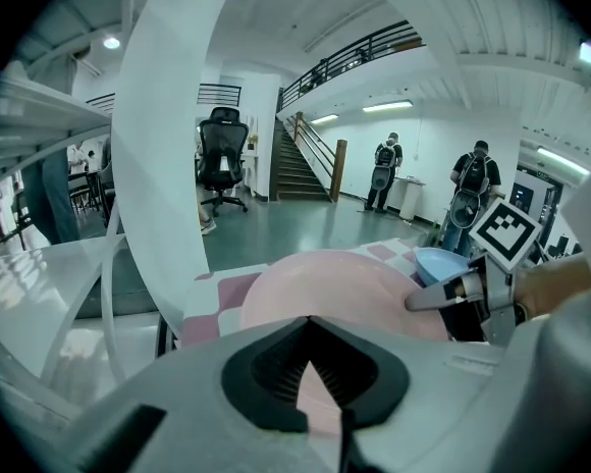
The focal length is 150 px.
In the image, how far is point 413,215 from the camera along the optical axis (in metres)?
2.453

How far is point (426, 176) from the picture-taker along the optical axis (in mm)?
2347

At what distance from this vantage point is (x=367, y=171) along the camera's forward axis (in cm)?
357.5

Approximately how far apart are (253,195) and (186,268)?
241.8cm

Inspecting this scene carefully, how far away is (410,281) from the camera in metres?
0.197

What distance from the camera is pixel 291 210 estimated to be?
6.973 feet

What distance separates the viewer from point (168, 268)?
0.439 metres

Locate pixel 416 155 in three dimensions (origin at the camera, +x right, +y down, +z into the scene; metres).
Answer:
(2.451, -1.697, 2.430)

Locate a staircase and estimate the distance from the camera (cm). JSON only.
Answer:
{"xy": [302, 175], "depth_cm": 326.0}

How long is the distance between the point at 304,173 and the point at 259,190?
1298mm

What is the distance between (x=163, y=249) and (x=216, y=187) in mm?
1421

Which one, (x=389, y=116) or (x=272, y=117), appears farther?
(x=389, y=116)

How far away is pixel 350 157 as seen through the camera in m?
3.972

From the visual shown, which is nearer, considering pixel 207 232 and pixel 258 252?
pixel 258 252

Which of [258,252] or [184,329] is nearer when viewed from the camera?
[184,329]

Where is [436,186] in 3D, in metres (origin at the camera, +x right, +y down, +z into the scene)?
(2.679, -0.995, 2.207)

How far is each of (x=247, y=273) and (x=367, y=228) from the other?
6.046 feet

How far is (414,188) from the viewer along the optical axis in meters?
2.295
